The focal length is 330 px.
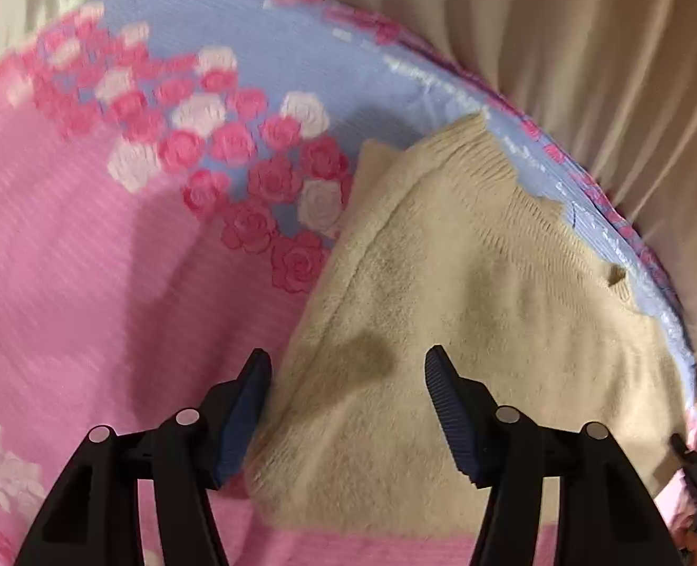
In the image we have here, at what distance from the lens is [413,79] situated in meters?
0.228

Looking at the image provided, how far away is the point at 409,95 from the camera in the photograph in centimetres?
22.0

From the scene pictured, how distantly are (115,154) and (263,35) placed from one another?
5.82 inches

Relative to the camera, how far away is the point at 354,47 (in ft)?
0.713

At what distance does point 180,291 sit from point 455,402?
118 mm

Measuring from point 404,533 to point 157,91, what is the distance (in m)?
0.286

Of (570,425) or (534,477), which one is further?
(570,425)

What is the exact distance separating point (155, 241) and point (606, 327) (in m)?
0.343

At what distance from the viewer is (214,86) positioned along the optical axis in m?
0.163

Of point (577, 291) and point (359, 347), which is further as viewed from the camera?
point (577, 291)

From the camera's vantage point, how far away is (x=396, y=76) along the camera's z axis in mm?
222

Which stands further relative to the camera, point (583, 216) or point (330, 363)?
point (583, 216)

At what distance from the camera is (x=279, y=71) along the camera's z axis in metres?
0.183

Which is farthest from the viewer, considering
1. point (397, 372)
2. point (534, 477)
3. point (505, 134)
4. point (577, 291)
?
point (505, 134)

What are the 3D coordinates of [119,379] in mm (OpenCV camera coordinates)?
(-98, 43, 109)

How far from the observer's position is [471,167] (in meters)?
0.194

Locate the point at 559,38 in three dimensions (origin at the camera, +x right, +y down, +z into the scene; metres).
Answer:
(0.236, -0.266, 0.222)

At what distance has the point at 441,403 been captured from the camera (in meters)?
0.101

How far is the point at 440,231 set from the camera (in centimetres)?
17.2

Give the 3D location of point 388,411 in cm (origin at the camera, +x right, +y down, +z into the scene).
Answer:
(1.8, 5.8, 13.8)

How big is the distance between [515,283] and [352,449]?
143mm

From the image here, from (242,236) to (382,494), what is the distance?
139 millimetres

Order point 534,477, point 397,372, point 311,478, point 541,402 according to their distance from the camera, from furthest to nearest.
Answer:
point 541,402
point 397,372
point 311,478
point 534,477
